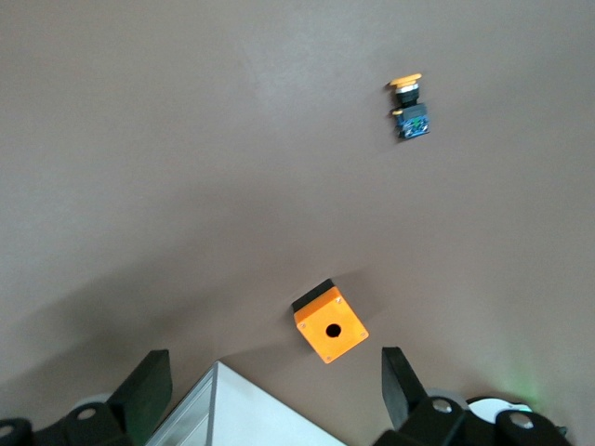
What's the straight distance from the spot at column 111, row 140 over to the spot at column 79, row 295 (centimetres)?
21.5

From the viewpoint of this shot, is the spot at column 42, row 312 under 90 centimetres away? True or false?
True

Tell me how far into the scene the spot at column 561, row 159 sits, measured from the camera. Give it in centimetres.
53.6

